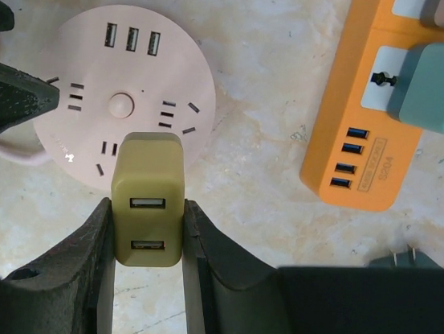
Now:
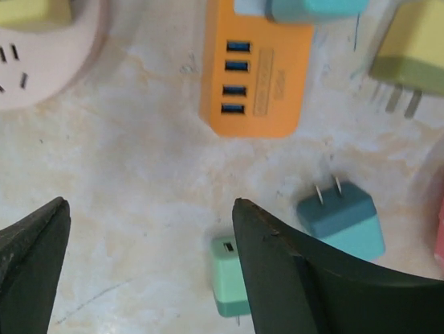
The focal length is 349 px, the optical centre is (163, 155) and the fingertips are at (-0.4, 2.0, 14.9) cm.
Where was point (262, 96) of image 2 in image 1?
[369, 176]
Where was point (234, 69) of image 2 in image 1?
[350, 151]
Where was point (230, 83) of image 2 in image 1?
[344, 161]
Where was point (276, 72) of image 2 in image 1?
[385, 158]
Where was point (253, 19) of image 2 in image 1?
[375, 113]
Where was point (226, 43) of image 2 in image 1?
[347, 129]
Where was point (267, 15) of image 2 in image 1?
[389, 112]
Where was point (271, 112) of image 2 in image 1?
[373, 189]
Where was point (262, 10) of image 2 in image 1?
[385, 106]
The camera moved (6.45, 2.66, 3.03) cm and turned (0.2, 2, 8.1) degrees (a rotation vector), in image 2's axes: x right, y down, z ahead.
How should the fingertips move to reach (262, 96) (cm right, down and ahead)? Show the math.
Match in image 1: (369, 176)
Lens distortion: small
Without the rotation = (369, 176) rotated by (-0.2, -2, -8.1) degrees = (354, 149)
Disparity in x = 354 - 262 = 92 px
Pixels from centre = 354 - 163 = 191 px
Depth = (focal length * move right - pixels from centre * move ahead) / disparity = (349 * 6.45 - 191 * 3.03) / 92 = (2251.05 - 578.73) / 92 = 1672.32 / 92 = 18.2 cm
Right of the camera = (x - centre x) * depth / focal length = (262 - 163) * 18.2 / 349 = 5.2 cm
Down from the camera = (y - centre y) * depth / focal length = (96 - 155) * 18.2 / 349 = -3.1 cm
Offset = (right, down, depth) - fingertips = (5.2, -3.1, 18.2) - (-0.4, 2.0, 14.9) = (5.6, -5.1, 3.3) cm
Is that point where the fingertips would close? no
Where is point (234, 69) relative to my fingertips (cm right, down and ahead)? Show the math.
Match in image 1: (350, 151)
Lens distortion: small
Without the rotation = (350, 151) rotated by (-0.2, -2, -8.1) degrees = (332, 127)
Disparity in x = 332 - 234 = 98 px
Pixels from centre = 332 - 163 = 169 px
Depth = (focal length * move right - pixels from centre * move ahead) / disparity = (349 * 6.45 - 169 * 3.03) / 98 = (2251.05 - 512.07) / 98 = 1738.98 / 98 = 17.7 cm
Right of the camera = (x - centre x) * depth / focal length = (234 - 163) * 17.7 / 349 = 3.6 cm
Down from the camera = (y - centre y) * depth / focal length = (69 - 155) * 17.7 / 349 = -4.4 cm
Offset = (right, down, depth) - fingertips = (3.6, -4.4, 17.7) - (-0.4, 2.0, 14.9) = (4.0, -6.4, 2.8) cm
Is that point where the fingertips would close? no
